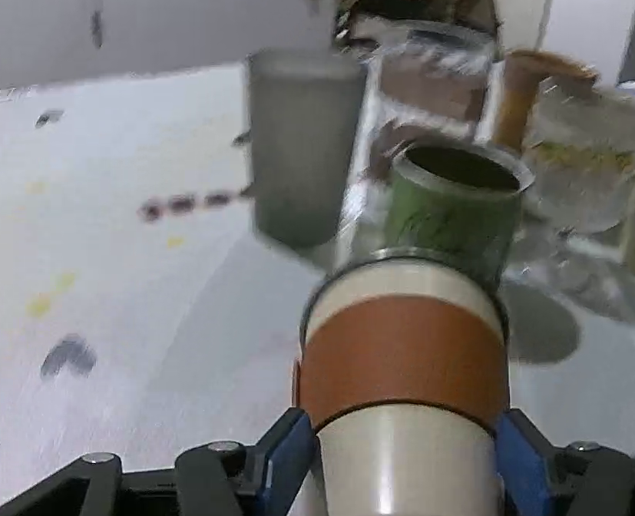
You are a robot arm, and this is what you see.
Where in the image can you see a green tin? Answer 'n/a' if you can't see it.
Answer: (455, 206)
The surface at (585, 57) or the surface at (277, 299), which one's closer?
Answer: The surface at (277, 299)
